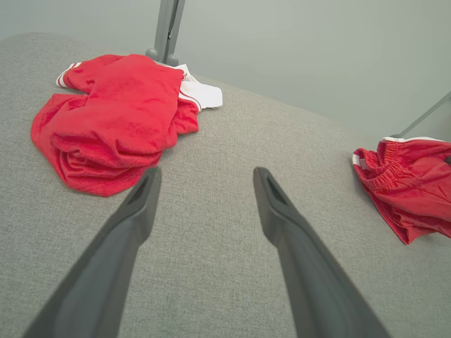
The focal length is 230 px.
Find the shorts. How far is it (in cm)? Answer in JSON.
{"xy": [421, 192], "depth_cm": 30.4}
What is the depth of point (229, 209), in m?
0.260
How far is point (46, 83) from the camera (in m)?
0.314
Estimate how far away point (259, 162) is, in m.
0.320
